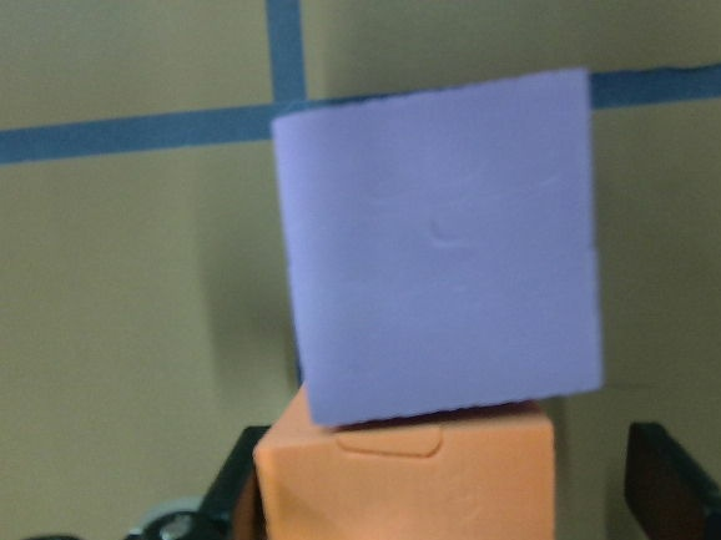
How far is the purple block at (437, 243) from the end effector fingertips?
0.070 m

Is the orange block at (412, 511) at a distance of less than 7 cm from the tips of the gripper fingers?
Yep

